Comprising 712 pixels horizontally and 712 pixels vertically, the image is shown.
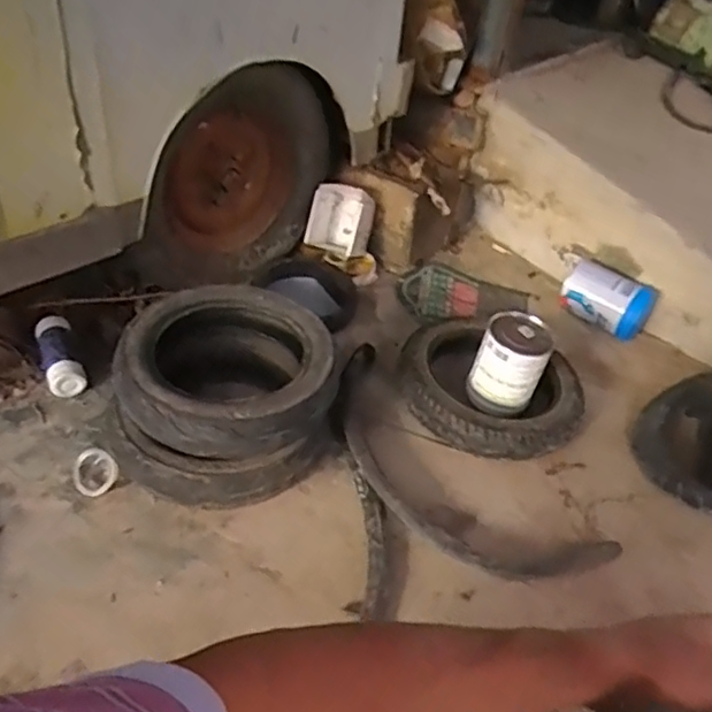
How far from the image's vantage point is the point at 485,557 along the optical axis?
3.701 ft

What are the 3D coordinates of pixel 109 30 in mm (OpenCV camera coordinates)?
(-367, -486, 1058)

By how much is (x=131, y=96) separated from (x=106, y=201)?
0.182 meters

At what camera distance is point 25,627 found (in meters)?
0.996

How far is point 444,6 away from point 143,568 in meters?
1.293

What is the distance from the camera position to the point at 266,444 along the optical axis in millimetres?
1117

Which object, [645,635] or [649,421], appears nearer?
[645,635]

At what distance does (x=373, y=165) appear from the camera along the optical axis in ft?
5.554

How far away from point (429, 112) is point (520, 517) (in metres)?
1.184

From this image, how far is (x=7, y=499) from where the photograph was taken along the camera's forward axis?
3.656 ft

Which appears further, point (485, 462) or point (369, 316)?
point (369, 316)

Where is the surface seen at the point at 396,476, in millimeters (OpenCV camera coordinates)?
(69, 208, 1216)

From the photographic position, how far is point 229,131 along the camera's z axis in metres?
1.463

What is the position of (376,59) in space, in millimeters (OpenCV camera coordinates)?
(44, -623, 1493)

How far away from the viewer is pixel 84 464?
1.161 meters

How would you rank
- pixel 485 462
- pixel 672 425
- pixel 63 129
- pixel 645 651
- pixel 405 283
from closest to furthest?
pixel 645 651, pixel 63 129, pixel 485 462, pixel 672 425, pixel 405 283

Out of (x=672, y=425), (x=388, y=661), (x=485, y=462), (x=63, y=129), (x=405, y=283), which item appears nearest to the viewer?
(x=388, y=661)

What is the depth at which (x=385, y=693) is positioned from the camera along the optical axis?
384 millimetres

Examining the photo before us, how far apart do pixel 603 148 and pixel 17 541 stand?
174.8 cm

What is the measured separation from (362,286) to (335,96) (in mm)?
419

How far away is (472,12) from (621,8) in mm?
1109

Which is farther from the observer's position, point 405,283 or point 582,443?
point 405,283

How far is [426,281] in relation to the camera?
1.742 meters
